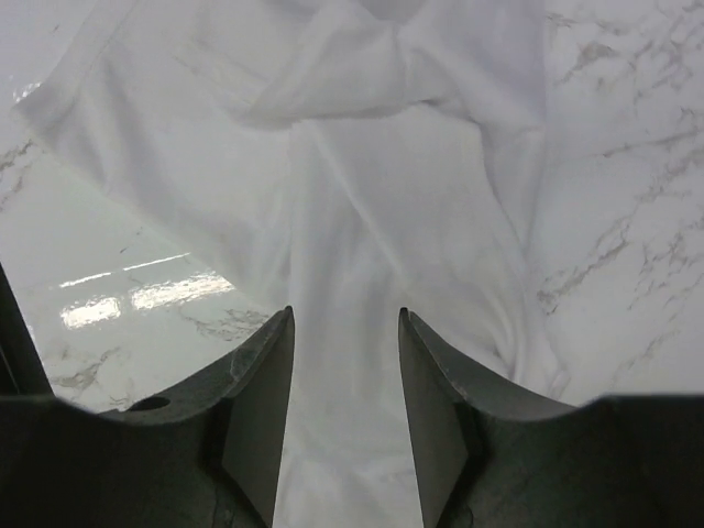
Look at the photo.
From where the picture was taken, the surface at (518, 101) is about 305 millimetres away.
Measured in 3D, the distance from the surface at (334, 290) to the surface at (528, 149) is 175 millimetres.
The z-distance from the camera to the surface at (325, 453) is 338 millimetres.
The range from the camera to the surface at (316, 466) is 339 millimetres.
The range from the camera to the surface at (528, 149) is 313 millimetres.
